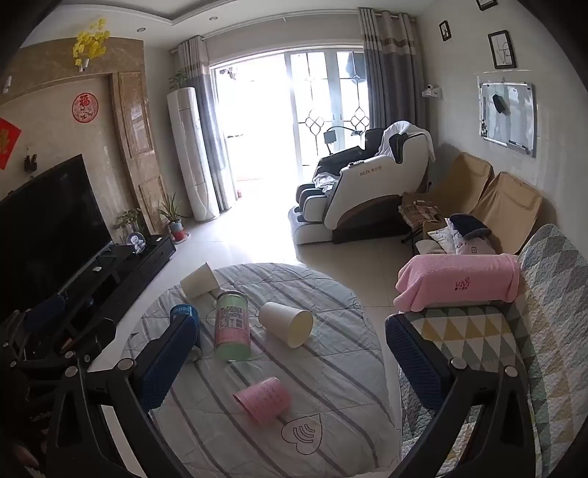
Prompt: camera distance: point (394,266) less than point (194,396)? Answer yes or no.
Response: No.

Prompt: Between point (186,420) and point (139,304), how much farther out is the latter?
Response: Point (139,304) is farther by 1.27 m.

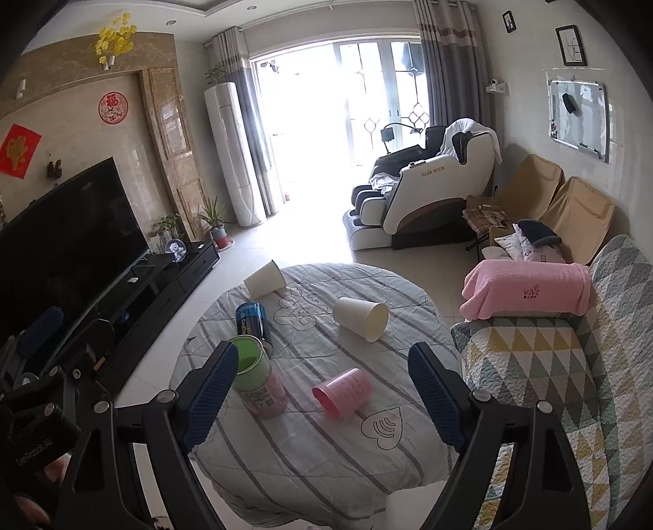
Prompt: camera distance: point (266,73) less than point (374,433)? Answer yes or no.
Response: No.

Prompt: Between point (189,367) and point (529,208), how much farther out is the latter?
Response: Point (529,208) is farther by 0.82 m.

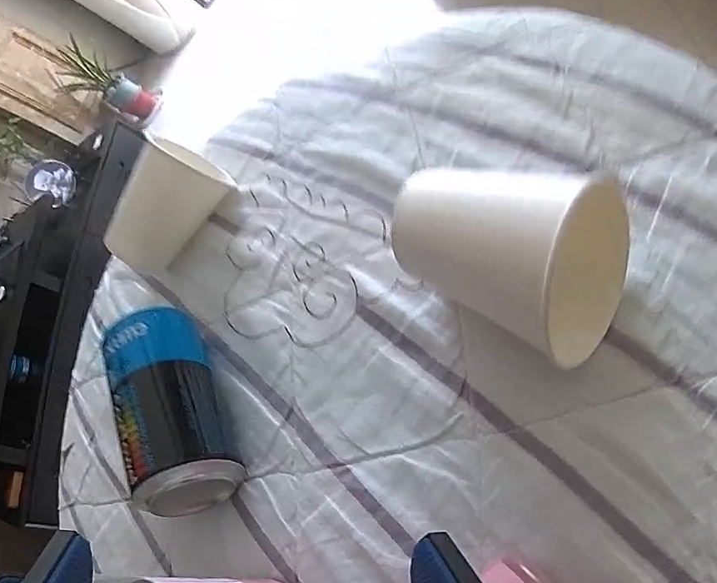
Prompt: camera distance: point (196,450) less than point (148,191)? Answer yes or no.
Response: Yes.

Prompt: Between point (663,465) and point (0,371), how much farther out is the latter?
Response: Point (0,371) is farther by 1.11 m.

